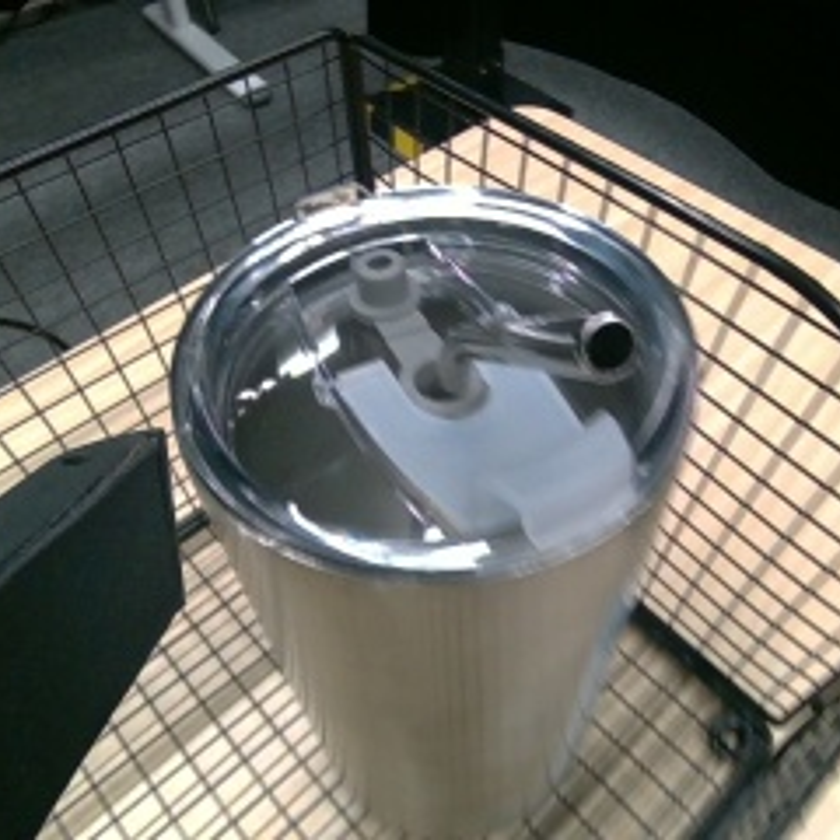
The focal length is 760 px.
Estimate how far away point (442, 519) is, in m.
0.11
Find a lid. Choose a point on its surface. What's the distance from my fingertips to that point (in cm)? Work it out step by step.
Where the fingertips would meet: pixel (537, 470), depth: about 11.4 cm
Lid: pixel (432, 358), depth: about 12.6 cm
Ahead = object depth - fingertip depth = 12.6 - 11.4 = 1.2 cm
Right of the fingertips: about -1.6 cm
Down from the fingertips: about -1.8 cm
Total distance = sqrt(ahead^2 + right^2 + down^2) = sqrt(1.2^2 + (-1.6)^2 + (-1.8)^2) = 2.7 cm
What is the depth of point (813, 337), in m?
0.37
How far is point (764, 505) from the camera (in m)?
0.31
